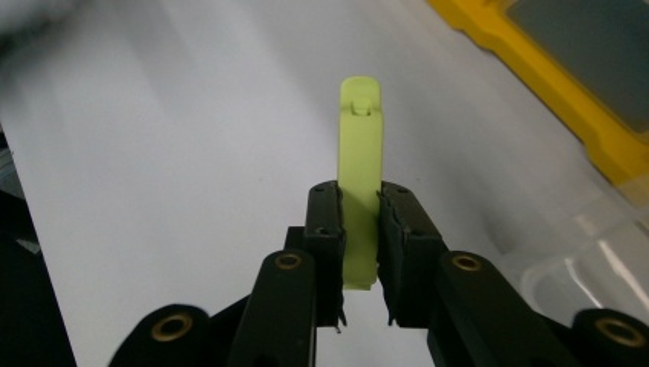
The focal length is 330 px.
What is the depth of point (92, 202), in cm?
25.4
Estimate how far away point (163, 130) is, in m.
0.255
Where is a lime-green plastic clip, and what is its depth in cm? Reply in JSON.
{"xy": [362, 115], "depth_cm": 8.6}
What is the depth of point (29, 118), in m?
0.287
